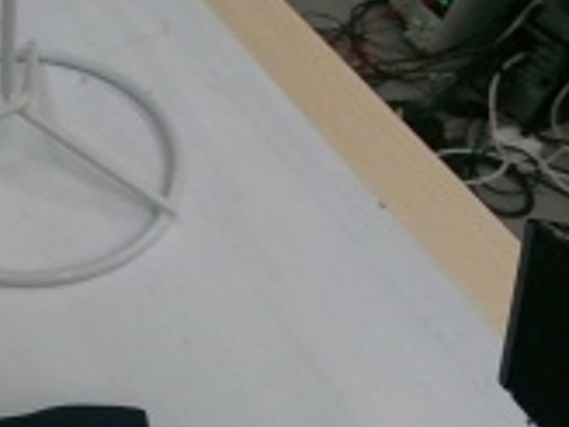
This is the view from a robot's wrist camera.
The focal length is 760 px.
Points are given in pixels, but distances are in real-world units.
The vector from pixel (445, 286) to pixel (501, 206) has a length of 113.8 cm.
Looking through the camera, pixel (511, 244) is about 38.8 cm away.
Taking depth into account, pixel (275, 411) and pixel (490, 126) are 132.2 cm apart.
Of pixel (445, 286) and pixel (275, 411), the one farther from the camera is pixel (445, 286).
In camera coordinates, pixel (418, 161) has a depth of 41.3 cm.
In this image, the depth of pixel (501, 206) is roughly 142.4 cm.
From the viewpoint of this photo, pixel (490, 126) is 151.3 cm away.
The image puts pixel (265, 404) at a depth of 26.6 cm.
